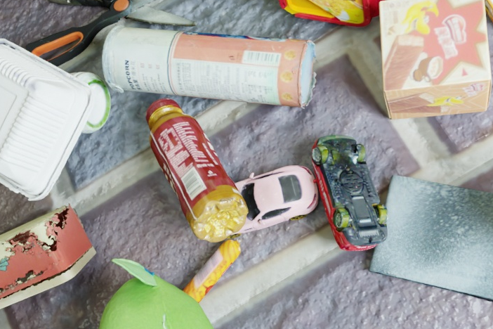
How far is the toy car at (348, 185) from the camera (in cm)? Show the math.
Edges: (329, 135), (369, 249)
Physical size across the view ≈ 11.5 cm
Size in pixels = √((369 - 329)² + (249 - 135)²) = 121 px
Focal length ≈ 640 px
Distance = focal length × physical size / size in pixels = 640 × 11.5 / 121 = 60.8 cm
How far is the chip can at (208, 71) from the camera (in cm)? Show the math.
Edges: (101, 57), (314, 74)
Physical size across the view ≈ 22.3 cm
Size in pixels = √((314 - 101)² + (74 - 57)²) = 214 px
Distance = focal length × physical size / size in pixels = 640 × 22.3 / 214 = 66.7 cm
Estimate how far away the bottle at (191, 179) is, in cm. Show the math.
Edges: (159, 99), (229, 237)
Physical size across the view ≈ 15.6 cm
Size in pixels = √((229 - 159)² + (237 - 99)²) = 155 px
Distance = focal length × physical size / size in pixels = 640 × 15.6 / 155 = 64.4 cm
